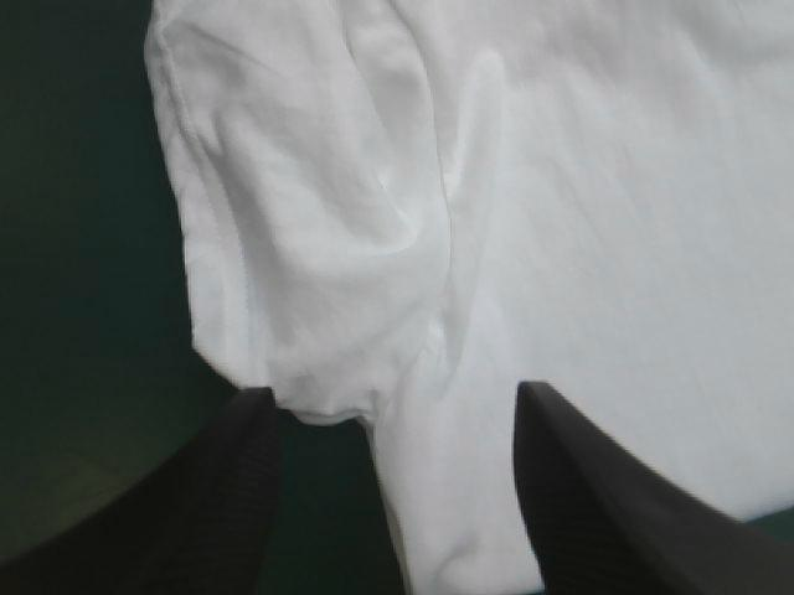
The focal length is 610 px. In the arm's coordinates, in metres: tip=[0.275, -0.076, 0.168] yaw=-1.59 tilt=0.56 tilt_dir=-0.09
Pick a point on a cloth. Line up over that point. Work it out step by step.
Cloth: pixel (448, 201)
Spot straight below the gripper: (386, 409)
Gap right in the picture ≈ 0.025 m
Gap up in the picture ≈ 0.073 m
Picture right, in the arm's axes = (cos(yaw), sin(yaw)) = (cos(-1.59), sin(-1.59)) = (-0.019, -1.000)
Picture up, in the arm's axes = (-sin(yaw), cos(yaw)) = (1.000, -0.019)
Move = gap right × picture right + gap up × picture up = 0.025 × (-0.019, -1.000) + 0.073 × (1.000, -0.019) = (0.073, -0.026) m
Goal = tip + move = (0.275, -0.076) + (0.073, -0.026) = (0.348, -0.102) m
Length of the move = √(0.073² + (-0.026)²) = 0.077 m
Lined up before moving (within 0.02 m)? 0.077 ≥ 0.02, so no
